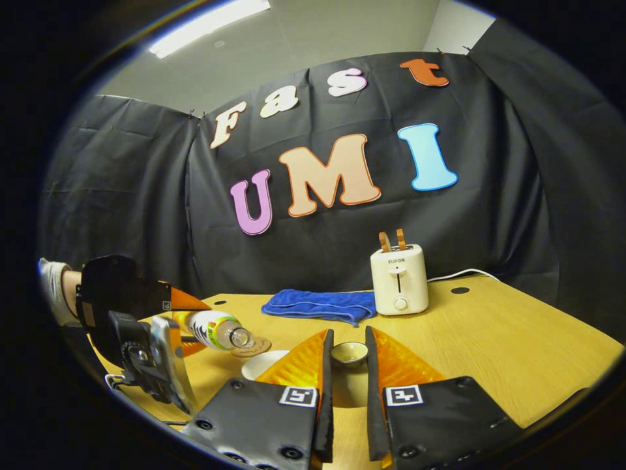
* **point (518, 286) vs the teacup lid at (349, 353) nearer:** The teacup lid at (349, 353)
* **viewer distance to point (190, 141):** 129.6 centimetres
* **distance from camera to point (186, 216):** 121.1 centimetres
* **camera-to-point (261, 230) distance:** 96.4 centimetres
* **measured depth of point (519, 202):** 42.4 centimetres
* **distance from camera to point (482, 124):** 48.2 centimetres
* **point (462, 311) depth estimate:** 34.3 centimetres
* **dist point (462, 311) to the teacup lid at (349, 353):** 39.5 centimetres
